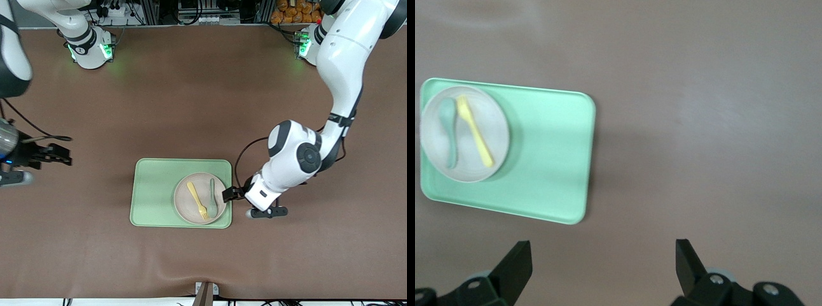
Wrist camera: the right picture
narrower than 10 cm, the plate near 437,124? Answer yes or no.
no
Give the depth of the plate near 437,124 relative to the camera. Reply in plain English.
Looks like 51.2 cm.
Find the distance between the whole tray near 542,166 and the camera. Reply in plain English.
Close to 50.5 cm.
